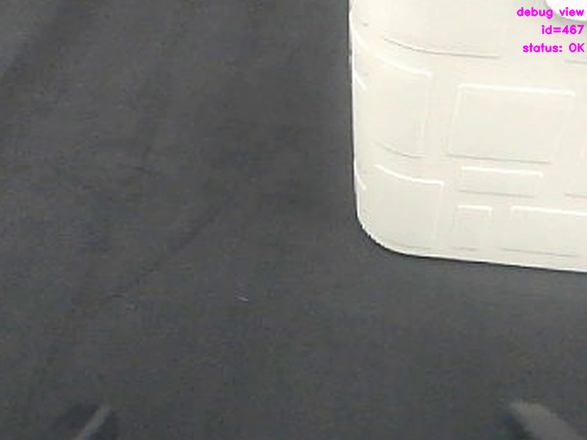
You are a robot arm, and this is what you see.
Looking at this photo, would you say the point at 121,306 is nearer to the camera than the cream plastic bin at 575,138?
no
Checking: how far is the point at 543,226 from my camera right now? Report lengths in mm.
416mm
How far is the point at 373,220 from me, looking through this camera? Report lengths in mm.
440mm
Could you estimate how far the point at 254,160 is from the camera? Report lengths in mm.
500mm
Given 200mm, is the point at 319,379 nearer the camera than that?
no
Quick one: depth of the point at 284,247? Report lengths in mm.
458mm
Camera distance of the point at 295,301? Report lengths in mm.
433mm
